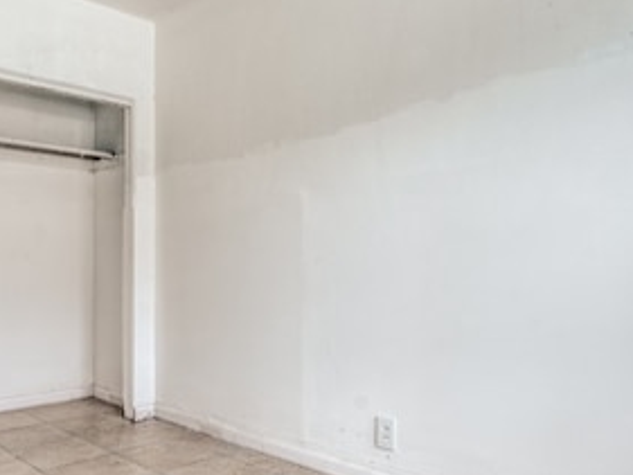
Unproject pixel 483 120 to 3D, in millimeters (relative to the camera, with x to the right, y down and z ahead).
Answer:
(645, -463, 2594)

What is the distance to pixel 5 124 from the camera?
4197 mm

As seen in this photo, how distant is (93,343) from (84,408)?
58 cm

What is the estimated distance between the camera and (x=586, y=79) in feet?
7.73

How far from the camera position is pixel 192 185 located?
380 cm

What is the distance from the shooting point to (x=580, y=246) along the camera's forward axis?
234cm

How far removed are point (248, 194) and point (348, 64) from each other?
0.90 meters

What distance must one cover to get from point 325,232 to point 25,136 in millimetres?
2643

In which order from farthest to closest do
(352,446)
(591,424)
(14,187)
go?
(14,187), (352,446), (591,424)

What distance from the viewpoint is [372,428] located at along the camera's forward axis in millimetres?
2863

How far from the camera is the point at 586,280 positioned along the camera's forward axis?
7.61 feet

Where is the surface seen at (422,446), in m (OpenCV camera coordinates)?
(0.45, 0.94, 2.70)

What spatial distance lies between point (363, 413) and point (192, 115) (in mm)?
2150

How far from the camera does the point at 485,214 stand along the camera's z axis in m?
2.57

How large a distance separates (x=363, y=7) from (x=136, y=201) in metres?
1.92

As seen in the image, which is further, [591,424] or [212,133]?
[212,133]

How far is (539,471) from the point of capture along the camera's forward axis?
238 cm

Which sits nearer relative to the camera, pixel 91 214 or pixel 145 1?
pixel 145 1

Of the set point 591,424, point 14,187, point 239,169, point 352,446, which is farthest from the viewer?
point 14,187

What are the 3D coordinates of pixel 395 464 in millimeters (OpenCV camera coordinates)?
(342, 1057, 2780)

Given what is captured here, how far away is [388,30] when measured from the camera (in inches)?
115

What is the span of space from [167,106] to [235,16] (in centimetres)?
78

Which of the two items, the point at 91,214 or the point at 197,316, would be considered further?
the point at 91,214
